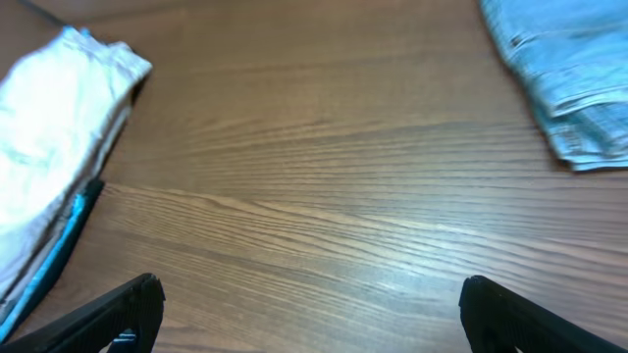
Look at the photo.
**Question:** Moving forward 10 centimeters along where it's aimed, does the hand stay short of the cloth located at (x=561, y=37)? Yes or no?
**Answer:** yes

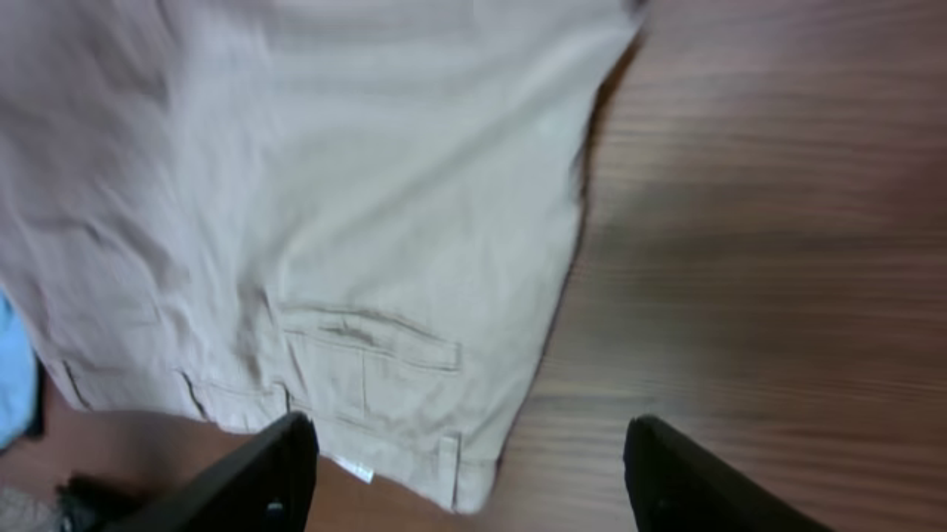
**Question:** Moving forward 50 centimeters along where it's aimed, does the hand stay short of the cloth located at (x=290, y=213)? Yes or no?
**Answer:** no

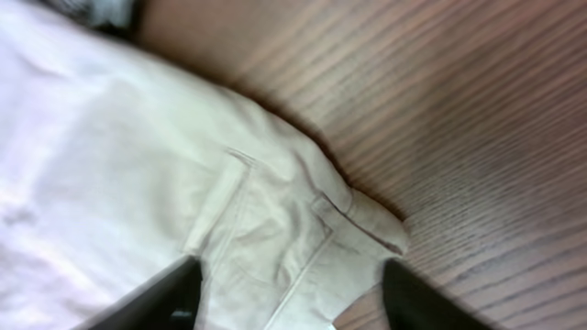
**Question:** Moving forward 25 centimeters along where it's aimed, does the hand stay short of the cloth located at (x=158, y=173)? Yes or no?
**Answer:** no

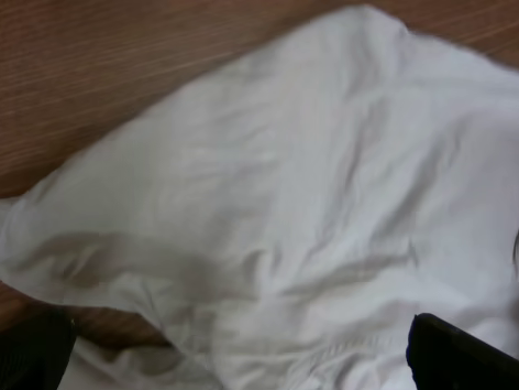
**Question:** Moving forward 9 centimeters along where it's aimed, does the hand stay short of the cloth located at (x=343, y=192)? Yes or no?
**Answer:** yes

